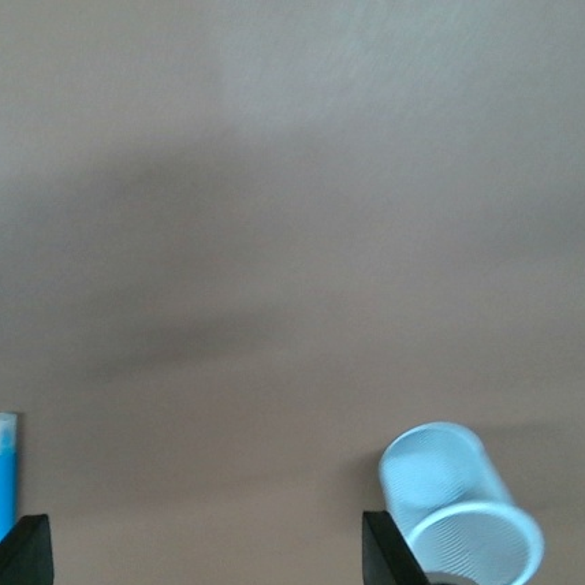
viewer distance to the blue marker near column 7, row 420 - 426 millimeters
the blue marker near column 7, row 420 offset left or right - Left: 176 millimeters
